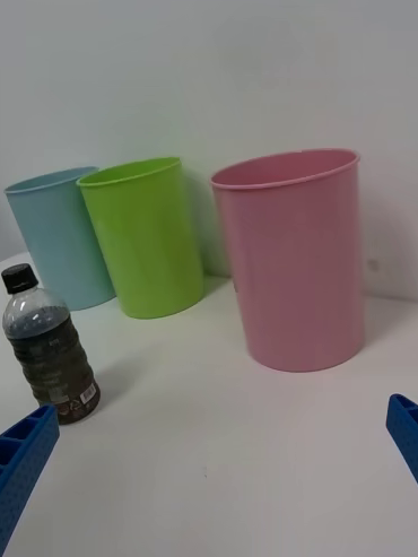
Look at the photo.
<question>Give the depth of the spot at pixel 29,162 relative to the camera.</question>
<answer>1017 millimetres</answer>
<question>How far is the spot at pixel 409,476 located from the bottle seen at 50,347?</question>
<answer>360 millimetres</answer>
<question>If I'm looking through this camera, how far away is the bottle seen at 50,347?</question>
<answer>466 millimetres</answer>
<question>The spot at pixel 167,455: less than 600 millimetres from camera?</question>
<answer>yes</answer>
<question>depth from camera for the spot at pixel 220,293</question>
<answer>747 millimetres</answer>
